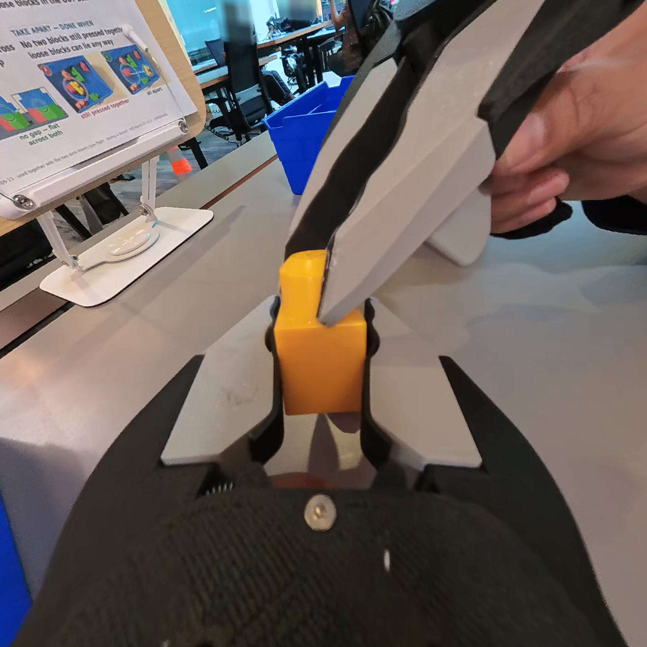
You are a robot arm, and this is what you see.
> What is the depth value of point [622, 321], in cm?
18.8 cm
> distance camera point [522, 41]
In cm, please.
6.1 cm
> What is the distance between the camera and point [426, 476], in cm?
6.2 cm
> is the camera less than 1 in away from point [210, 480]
nope
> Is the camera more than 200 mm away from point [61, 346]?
yep
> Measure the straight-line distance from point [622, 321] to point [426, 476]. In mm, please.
225 mm
